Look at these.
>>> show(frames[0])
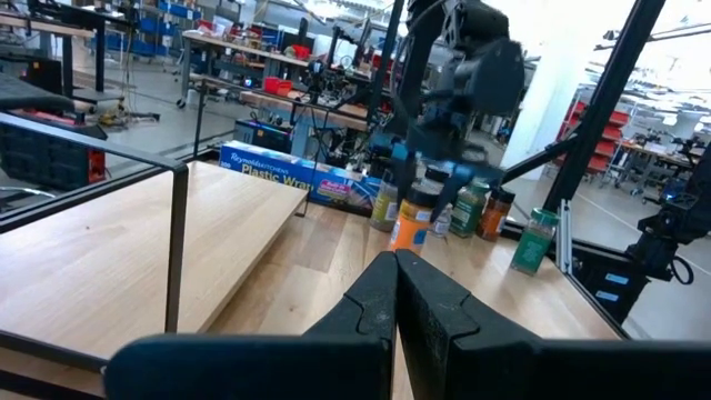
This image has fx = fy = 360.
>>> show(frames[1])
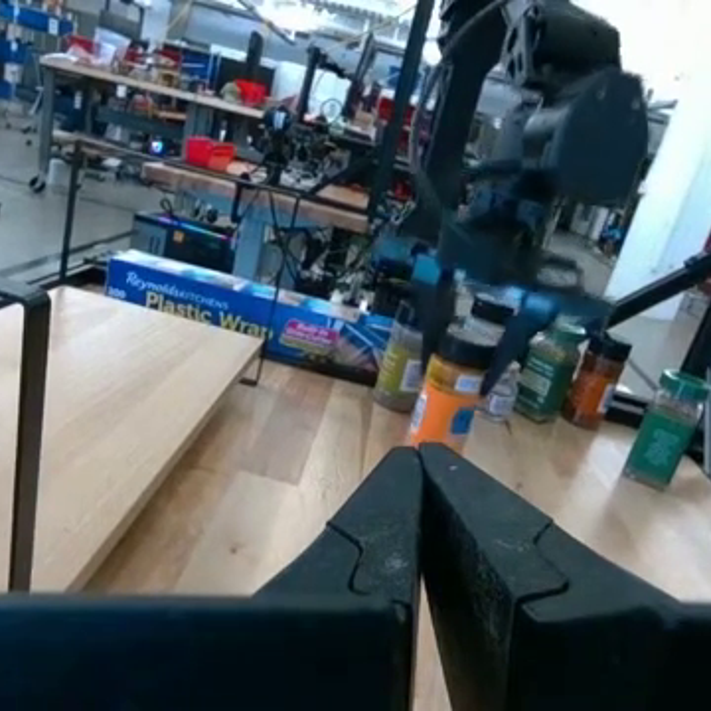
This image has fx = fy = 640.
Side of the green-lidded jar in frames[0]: right.
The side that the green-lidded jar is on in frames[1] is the right.
